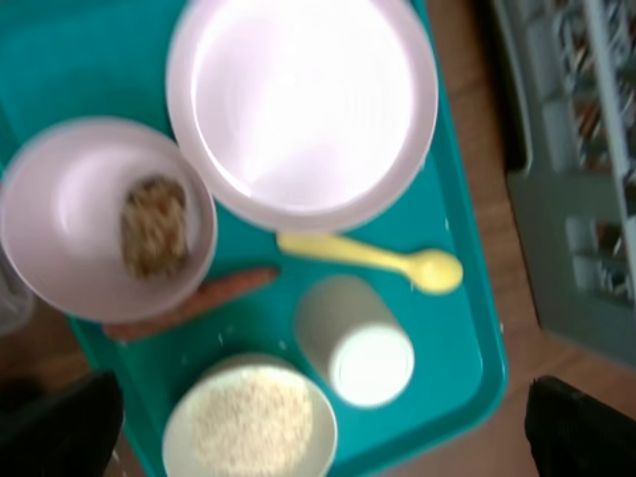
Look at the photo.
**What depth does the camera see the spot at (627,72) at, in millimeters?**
348 mm

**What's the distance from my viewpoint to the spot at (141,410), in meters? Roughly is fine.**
0.32 m

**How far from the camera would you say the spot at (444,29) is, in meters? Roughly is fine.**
0.33 m

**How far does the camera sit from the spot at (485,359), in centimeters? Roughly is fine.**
38 cm

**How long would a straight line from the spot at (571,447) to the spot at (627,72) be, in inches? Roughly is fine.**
15 in

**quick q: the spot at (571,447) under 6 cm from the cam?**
no

